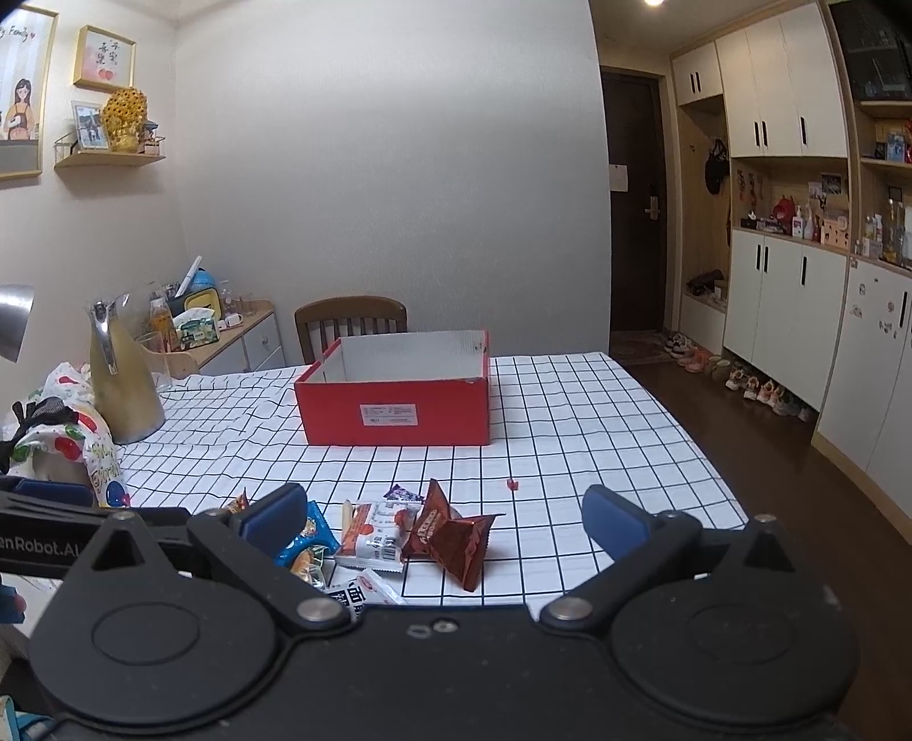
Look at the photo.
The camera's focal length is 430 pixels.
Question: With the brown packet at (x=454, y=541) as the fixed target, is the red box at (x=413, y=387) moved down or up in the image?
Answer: down

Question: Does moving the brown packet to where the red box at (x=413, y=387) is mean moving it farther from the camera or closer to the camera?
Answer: farther

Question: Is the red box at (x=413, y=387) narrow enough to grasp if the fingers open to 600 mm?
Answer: yes

